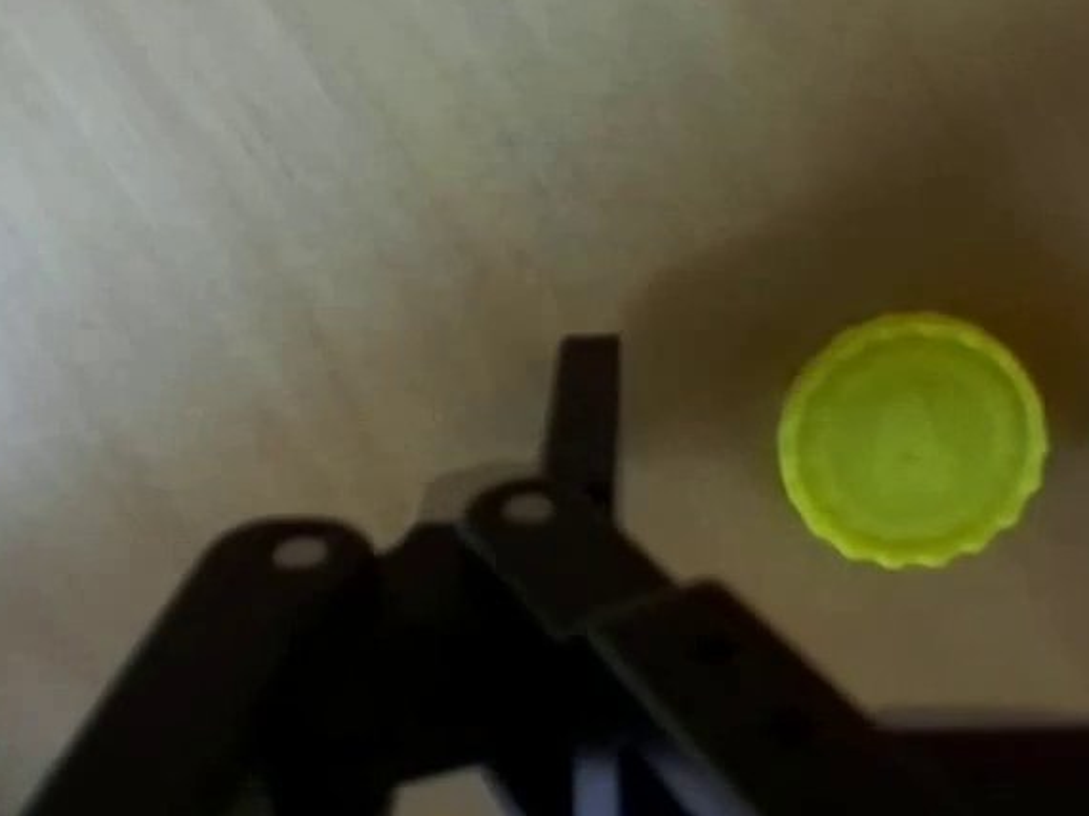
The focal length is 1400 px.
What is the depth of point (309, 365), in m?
0.170
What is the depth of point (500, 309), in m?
0.168
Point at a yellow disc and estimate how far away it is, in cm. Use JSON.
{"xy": [916, 416], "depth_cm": 16.3}
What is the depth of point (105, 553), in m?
0.177
